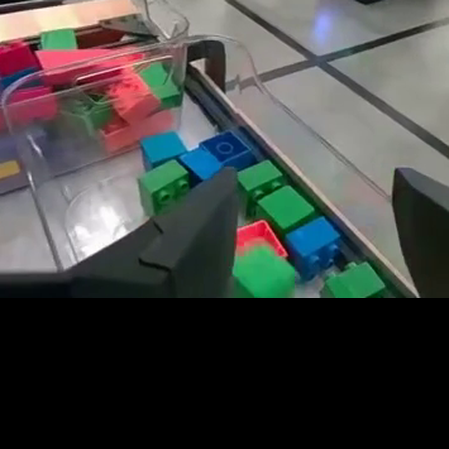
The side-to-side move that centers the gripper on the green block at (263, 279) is 16 millimetres to the left.
